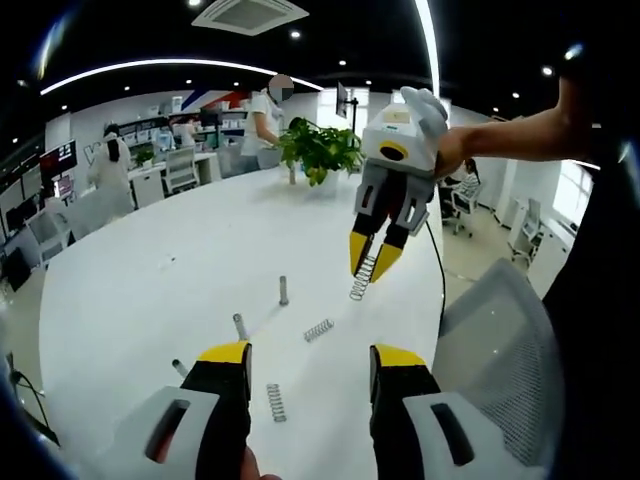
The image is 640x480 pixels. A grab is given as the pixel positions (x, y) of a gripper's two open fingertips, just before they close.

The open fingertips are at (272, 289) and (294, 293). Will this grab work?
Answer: Yes

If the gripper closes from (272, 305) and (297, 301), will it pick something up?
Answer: No

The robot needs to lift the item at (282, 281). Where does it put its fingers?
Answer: [[271, 292], [295, 290]]

